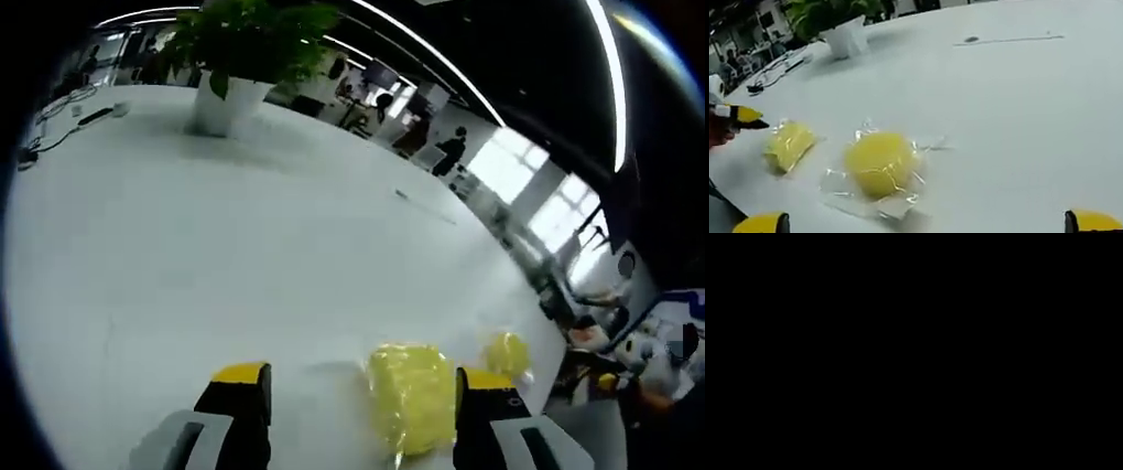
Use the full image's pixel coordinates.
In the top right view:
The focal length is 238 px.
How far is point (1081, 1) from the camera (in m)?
0.761
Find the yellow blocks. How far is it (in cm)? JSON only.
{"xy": [881, 163], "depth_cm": 25.2}
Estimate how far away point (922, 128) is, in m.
0.352
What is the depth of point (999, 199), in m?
0.218
